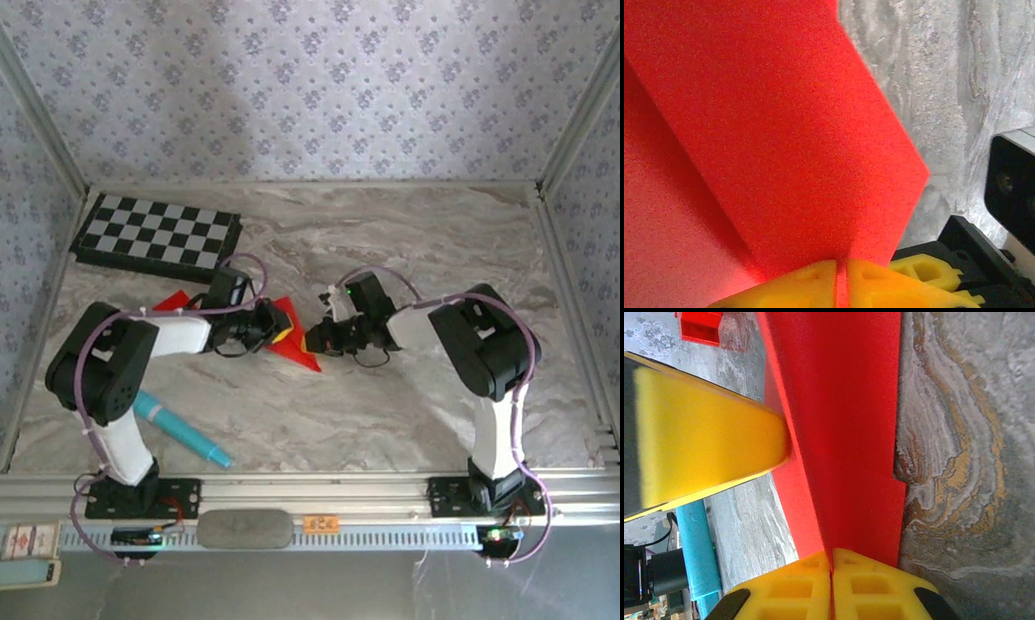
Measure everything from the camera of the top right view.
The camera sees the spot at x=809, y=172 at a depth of 3 in.
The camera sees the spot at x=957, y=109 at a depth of 8 in.
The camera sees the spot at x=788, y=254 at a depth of 3 in.
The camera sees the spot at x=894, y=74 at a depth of 5 in.
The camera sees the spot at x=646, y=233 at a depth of 3 in.
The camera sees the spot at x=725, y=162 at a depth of 3 in.
